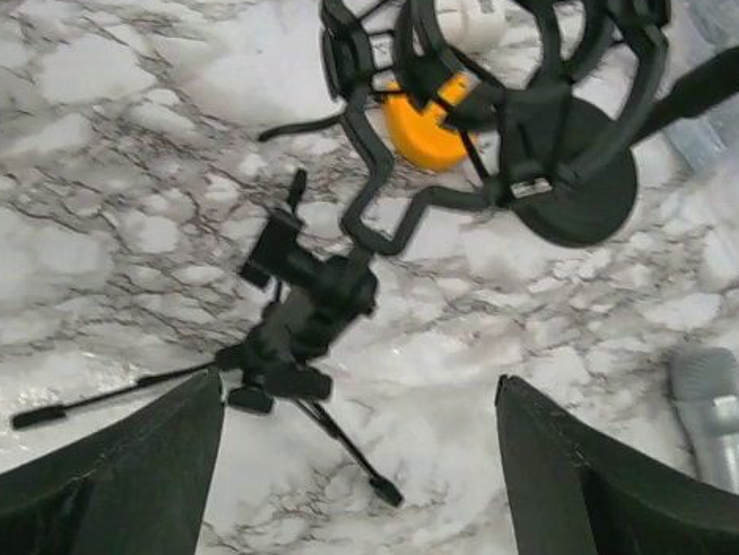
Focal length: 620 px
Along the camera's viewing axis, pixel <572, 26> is 47.2 centimeters out.
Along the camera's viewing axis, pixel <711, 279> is 46.3 centimeters out.
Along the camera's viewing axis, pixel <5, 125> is 32.8 centimeters out.
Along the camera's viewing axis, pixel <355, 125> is 16.1 centimeters out.
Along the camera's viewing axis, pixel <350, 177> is 38.5 centimeters out.
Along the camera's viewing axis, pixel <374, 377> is 36.0 centimeters out.
